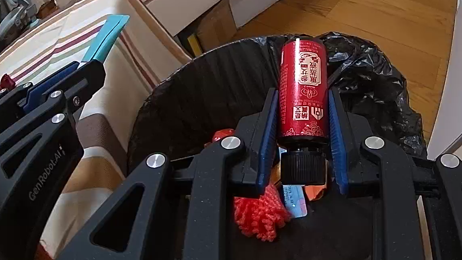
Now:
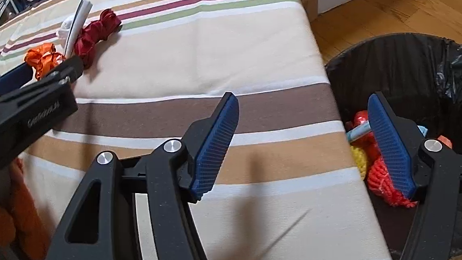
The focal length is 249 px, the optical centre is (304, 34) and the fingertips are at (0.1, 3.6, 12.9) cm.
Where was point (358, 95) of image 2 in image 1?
[207, 115]
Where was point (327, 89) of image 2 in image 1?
[97, 119]
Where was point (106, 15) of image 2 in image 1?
[3, 80]
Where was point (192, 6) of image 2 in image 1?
[49, 60]
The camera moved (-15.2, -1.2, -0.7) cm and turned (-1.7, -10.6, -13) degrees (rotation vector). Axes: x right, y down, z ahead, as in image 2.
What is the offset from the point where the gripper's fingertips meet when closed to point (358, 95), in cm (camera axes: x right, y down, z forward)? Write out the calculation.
In image 1: (207, 115)
Lens distortion: too large to triangulate
Estimated depth: about 29.9 cm
Right of the camera: about 6.8 cm
Down from the camera: about 7.6 cm
Offset = (right, down, depth) - fingertips = (6.8, 7.6, 29.9) - (0.1, 3.6, 12.9) = (6.7, 4.0, 17.0) cm
Is that point where the fingertips would close? no
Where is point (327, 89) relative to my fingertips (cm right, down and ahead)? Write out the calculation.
In image 1: (97, 119)
Lens distortion: too large to triangulate
Estimated depth: about 16.2 cm
Right of the camera: about 1.6 cm
Down from the camera: about 3.7 cm
Offset = (right, down, depth) - fingertips = (1.6, 3.7, 16.2) - (0.1, 3.6, 12.9) = (1.5, 0.1, 3.3) cm
Is that point where the fingertips would close? no
